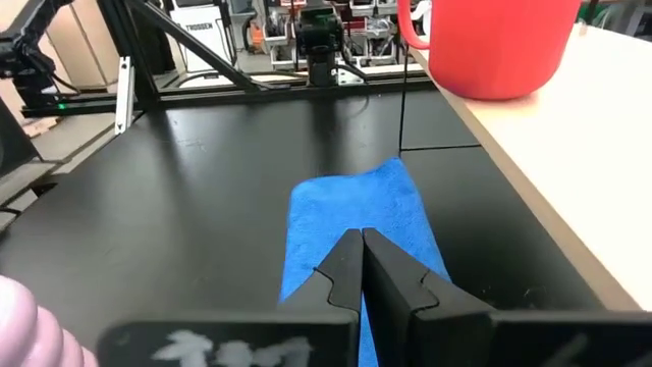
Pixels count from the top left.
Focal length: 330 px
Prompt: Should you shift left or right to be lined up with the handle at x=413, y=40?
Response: To center on the handle at x=413, y=40, the arm must translate right.

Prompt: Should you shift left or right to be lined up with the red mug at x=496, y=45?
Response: To center on the red mug at x=496, y=45, the arm must translate right.

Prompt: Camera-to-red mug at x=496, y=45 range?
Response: The range from the camera to the red mug at x=496, y=45 is 188 mm.

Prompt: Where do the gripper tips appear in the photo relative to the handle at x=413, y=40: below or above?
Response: The gripper tips appear below the handle at x=413, y=40 in the photo.

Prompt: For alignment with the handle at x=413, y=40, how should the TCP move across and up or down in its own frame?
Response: The in-plane displacement from the gripper axis to the handle at x=413, y=40 amounts to 55 mm right and 72 mm up.

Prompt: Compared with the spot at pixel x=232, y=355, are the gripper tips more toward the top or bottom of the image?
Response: The gripper tips are nearer the top of the image than the spot at pixel x=232, y=355.

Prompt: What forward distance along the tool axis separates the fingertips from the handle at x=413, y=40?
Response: Depth-wise, along the approach, the handle at x=413, y=40 lies in front of the fingers by 185 mm.

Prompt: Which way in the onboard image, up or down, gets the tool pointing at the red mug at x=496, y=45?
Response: In the camera picture, the vertical way to aim at the red mug at x=496, y=45 is up.

